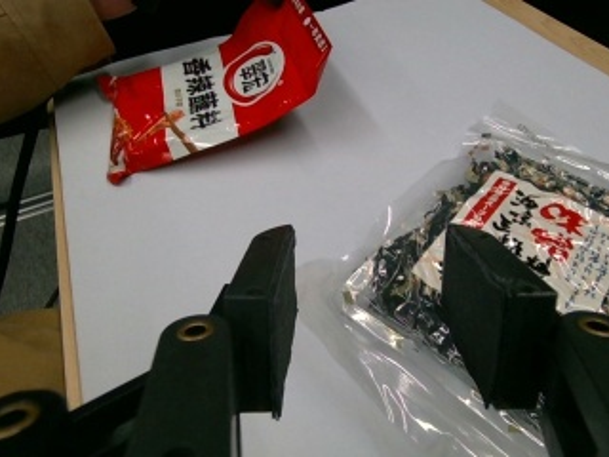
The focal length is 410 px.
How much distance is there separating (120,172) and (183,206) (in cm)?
6.6

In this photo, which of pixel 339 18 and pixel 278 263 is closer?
pixel 278 263

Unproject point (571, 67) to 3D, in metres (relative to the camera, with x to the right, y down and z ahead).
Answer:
(0.269, -0.162, 0.396)

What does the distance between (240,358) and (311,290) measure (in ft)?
0.650

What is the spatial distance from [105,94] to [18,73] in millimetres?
69

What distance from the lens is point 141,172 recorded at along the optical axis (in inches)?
14.09

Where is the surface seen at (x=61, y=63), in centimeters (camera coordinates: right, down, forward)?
(-22.2, -15.2, 39.5)

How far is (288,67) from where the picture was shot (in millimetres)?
356

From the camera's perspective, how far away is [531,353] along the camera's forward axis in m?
0.068

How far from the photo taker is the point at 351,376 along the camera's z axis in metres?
0.234

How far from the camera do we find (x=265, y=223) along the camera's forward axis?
0.310 meters

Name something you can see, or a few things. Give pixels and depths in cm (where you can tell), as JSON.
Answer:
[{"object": "red packet", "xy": [217, 86], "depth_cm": 39.5}, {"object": "clear packet", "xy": [541, 238]}]

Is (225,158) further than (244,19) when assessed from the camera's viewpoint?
No

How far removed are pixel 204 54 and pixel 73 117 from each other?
0.143 meters

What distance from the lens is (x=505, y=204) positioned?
0.277m

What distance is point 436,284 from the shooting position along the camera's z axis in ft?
0.804

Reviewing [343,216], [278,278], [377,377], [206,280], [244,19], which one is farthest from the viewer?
[244,19]

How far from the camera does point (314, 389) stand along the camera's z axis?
232 millimetres
